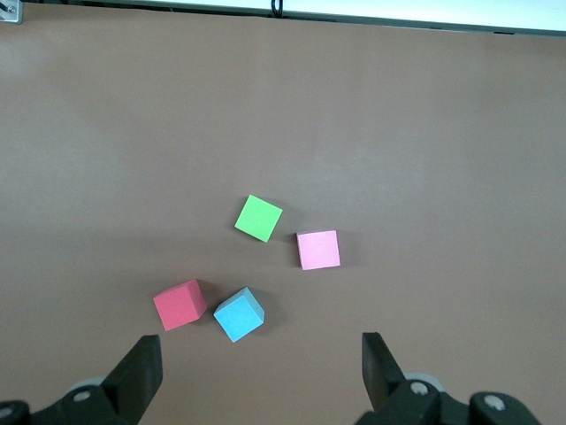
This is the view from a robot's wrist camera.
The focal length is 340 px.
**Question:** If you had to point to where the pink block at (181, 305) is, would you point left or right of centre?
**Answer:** left

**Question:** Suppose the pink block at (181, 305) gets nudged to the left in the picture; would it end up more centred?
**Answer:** no

